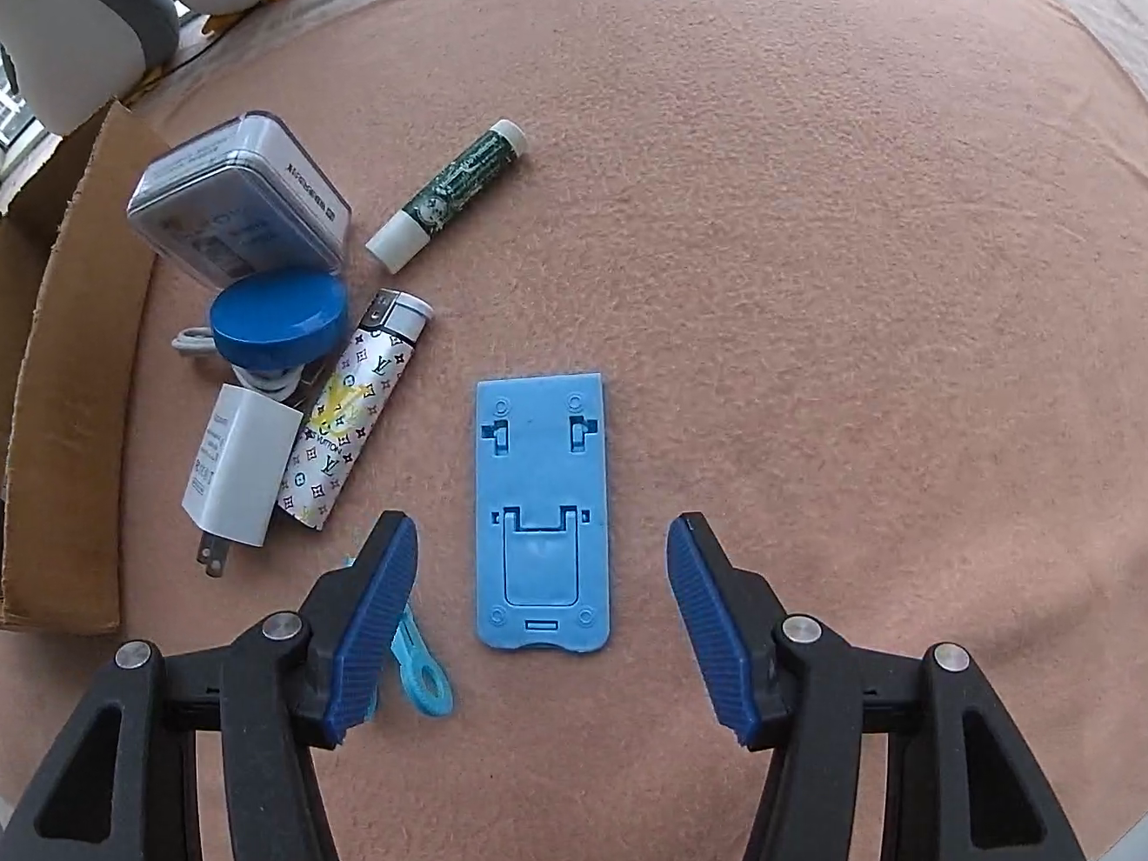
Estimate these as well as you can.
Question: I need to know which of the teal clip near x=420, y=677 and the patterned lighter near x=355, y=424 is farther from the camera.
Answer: Between the patterned lighter near x=355, y=424 and the teal clip near x=420, y=677, the one that lies farther from the camera is the patterned lighter.

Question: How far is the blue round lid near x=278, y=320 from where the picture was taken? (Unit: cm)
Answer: Along the camera's viewing axis, the blue round lid near x=278, y=320 is 15.9 cm out.

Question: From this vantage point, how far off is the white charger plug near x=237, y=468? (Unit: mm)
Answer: In camera coordinates, the white charger plug near x=237, y=468 has a depth of 144 mm.

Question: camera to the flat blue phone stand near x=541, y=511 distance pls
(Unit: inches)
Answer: The camera is separated from the flat blue phone stand near x=541, y=511 by 5.7 in.

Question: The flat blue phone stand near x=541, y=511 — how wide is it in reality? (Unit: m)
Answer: Edge to edge, the flat blue phone stand near x=541, y=511 spans 0.037 m.

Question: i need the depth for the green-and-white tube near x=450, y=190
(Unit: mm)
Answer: Looking through the camera, the green-and-white tube near x=450, y=190 is about 178 mm away.

